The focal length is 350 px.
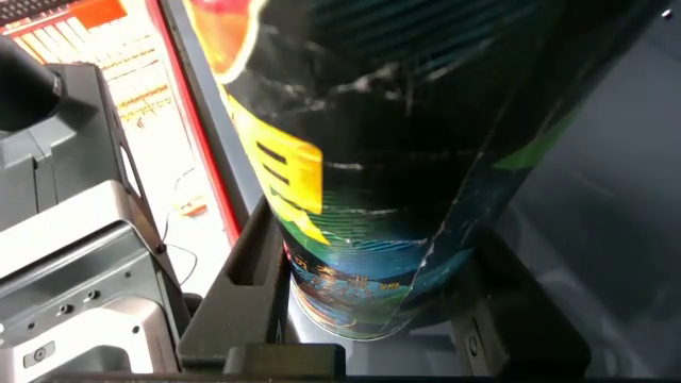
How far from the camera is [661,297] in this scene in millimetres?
153

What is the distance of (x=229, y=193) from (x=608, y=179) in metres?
0.207

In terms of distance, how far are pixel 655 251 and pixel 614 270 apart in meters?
0.020

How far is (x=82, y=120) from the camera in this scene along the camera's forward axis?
387 millimetres

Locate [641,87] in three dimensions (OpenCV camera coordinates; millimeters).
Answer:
(165, -58, 189)

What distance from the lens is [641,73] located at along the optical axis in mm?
191

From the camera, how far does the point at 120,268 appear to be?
0.966 feet

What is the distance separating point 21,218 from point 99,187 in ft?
0.335

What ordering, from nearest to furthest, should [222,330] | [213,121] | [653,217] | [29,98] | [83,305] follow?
[222,330], [653,217], [213,121], [83,305], [29,98]

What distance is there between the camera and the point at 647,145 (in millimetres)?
178

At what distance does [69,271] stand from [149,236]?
7.4 cm

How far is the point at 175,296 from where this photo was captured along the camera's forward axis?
285 millimetres

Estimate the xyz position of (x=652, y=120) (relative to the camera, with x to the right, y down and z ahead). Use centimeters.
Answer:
(16.5, -3.8, 18.2)

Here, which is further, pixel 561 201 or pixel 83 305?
pixel 83 305

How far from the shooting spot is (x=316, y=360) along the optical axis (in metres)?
0.065

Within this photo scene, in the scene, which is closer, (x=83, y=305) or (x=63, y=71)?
(x=83, y=305)

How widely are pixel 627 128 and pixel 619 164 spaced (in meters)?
0.022

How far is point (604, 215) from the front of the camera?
171 mm

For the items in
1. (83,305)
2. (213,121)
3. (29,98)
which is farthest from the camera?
(29,98)

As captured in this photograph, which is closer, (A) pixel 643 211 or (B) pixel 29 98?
(A) pixel 643 211

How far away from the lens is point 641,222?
0.166 m

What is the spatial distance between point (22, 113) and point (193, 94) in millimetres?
262

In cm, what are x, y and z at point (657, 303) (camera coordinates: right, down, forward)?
(14.0, 4.8, 15.3)
